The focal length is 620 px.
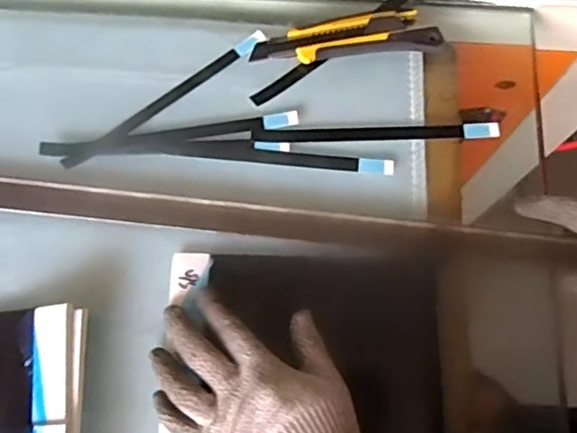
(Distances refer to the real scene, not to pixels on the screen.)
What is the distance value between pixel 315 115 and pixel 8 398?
1.062ft

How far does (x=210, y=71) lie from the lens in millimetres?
525

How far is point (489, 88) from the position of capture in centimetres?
70.4

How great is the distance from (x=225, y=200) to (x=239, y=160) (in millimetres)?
36

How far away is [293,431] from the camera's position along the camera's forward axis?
0.402 metres

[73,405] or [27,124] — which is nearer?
[73,405]

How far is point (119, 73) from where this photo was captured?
0.525 meters

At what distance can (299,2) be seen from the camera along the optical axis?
0.559m

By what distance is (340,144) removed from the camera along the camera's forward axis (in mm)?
512

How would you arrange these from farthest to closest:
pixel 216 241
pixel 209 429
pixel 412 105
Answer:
pixel 412 105 > pixel 216 241 > pixel 209 429

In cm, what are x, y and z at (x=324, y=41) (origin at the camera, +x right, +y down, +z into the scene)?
(3.1, -14.8, 52.3)

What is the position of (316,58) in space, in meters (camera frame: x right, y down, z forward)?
(0.024, -0.134, 0.525)

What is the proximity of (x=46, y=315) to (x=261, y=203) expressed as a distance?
180 mm

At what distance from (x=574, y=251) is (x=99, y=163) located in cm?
36.9

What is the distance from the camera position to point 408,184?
50.5cm

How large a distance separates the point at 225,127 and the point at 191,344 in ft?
0.597

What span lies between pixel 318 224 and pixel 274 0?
0.218m

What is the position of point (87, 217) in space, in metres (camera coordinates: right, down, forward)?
(-0.159, 0.001, 0.487)

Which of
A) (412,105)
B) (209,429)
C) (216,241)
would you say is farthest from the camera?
(412,105)

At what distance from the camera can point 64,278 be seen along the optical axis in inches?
18.84

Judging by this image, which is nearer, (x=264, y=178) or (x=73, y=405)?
(x=73, y=405)

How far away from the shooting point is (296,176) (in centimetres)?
50.3

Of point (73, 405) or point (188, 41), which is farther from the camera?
point (188, 41)
